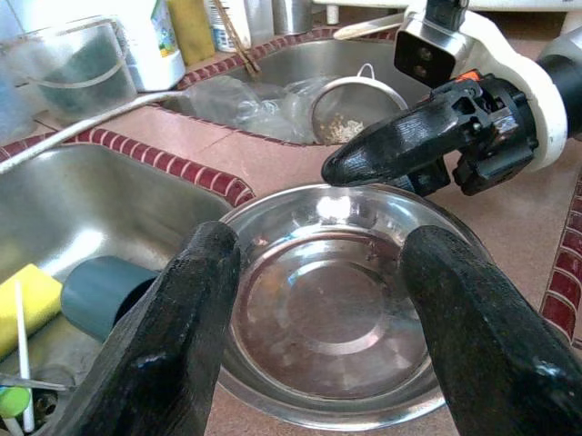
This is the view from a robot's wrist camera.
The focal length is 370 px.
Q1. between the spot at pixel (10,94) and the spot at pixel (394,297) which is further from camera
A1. The spot at pixel (10,94)

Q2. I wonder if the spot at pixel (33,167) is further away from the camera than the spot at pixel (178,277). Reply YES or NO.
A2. YES

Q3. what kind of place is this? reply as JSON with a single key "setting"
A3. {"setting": "kitchen sink area"}

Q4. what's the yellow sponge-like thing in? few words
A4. the left sink basin

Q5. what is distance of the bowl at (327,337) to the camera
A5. ~18.9 centimeters

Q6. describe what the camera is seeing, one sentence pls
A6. Black gripper fingers are around a shiny metal bowl on a counter with red tile edging, with another black robot gripper reaching in from the right and sinks holding various items behind and to the left.

